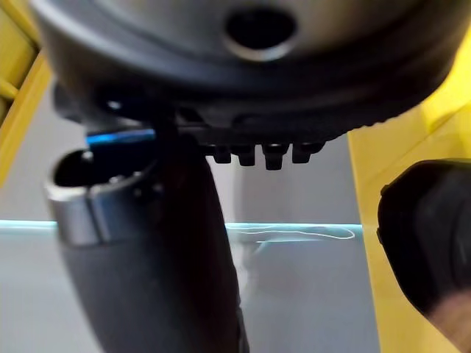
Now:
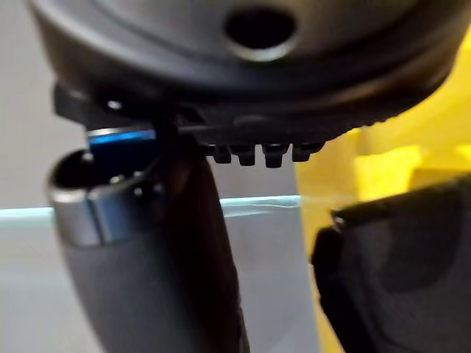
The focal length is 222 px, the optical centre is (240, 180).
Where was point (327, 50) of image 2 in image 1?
on the gripper
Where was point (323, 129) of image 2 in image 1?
on the gripper
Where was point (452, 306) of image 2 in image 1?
out of view
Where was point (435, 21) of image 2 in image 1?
on the gripper
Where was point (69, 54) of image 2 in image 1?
on the gripper
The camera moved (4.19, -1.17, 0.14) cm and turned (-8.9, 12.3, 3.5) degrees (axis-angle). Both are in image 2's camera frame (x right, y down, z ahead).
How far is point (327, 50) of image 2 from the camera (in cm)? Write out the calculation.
In image 1: it moves with the camera, so can't triangulate
Estimated depth ≈ 5.0 cm
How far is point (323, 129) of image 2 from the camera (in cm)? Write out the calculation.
In image 1: it moves with the camera, so can't triangulate
Estimated depth ≈ 7.0 cm
